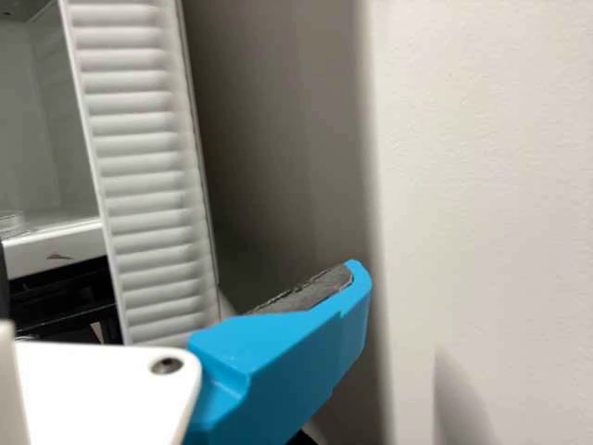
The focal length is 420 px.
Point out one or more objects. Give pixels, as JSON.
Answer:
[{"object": "ribbed door", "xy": [144, 175]}]

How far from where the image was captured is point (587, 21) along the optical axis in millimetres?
91
